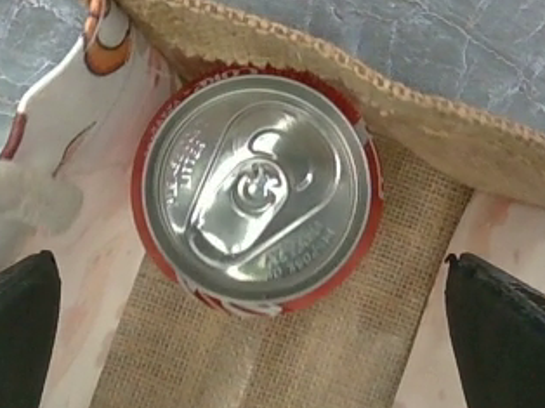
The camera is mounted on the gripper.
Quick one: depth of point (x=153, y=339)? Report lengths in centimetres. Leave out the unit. 26.9
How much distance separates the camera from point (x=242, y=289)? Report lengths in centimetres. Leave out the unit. 15.9
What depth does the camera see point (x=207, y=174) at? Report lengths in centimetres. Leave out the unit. 15.8
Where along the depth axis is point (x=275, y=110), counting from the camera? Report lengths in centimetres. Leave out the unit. 15.5
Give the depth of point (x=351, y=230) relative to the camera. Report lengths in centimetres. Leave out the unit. 15.8
